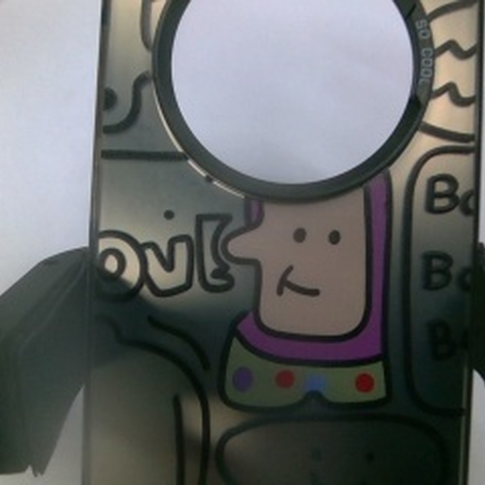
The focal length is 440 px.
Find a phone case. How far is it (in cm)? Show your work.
Pixel: (281, 372)
Opposite edges: (92, 236), (474, 248)
Size in the image = sqrt((474 - 92)^2 + (248 - 236)^2) = 382 px
Actual size: about 6.9 cm
Depth = focal length * actual size / size in the image = 440 * 6.9 / 382 = 7.9 cm
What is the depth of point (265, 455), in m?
0.079
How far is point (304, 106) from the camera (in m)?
0.189
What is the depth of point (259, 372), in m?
0.079
